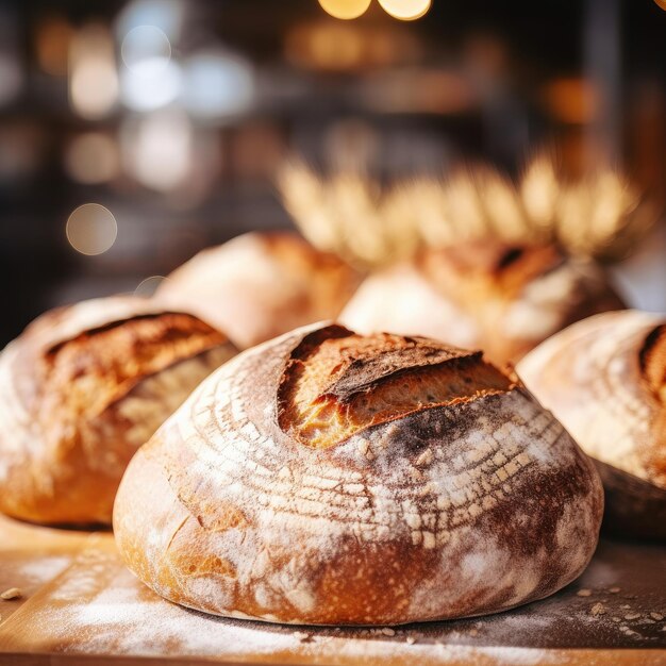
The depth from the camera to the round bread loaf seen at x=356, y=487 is 558 mm.
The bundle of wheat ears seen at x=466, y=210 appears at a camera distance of 945 mm.
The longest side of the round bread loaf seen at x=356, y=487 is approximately 228 mm.
